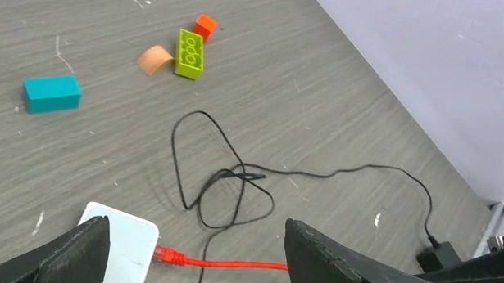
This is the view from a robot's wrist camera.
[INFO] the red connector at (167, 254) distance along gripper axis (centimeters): 7.9
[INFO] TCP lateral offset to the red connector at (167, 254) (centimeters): left: 3.0
